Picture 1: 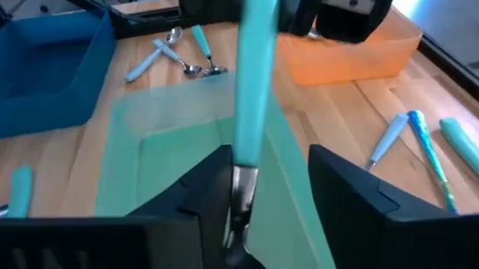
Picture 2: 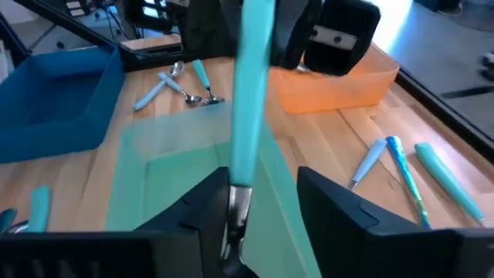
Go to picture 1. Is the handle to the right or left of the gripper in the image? right
